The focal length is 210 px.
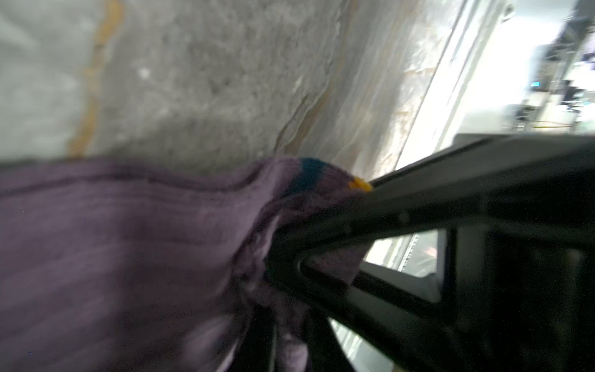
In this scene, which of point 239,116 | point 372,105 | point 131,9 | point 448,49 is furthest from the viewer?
point 448,49

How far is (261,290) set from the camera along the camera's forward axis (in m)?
0.077

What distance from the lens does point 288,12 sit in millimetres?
59

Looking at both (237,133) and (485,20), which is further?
(485,20)

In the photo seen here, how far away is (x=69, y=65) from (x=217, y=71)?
0.028 metres

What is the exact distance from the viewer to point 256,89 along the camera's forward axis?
0.201 ft

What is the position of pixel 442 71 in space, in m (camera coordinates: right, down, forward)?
(0.094, -0.070, 0.138)

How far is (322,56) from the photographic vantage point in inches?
2.84

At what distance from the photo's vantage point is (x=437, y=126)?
16.8cm

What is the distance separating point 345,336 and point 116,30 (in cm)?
24.9

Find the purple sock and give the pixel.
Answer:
(130, 251)

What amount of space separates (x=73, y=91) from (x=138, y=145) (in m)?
0.014

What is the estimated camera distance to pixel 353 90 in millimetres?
89

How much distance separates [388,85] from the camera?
4.11 inches

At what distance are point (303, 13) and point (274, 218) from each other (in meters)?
0.060

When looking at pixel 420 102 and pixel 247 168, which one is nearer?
pixel 247 168

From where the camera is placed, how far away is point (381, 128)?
11.5cm

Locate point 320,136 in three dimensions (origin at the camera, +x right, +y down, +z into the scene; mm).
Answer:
(9, -19, 86)
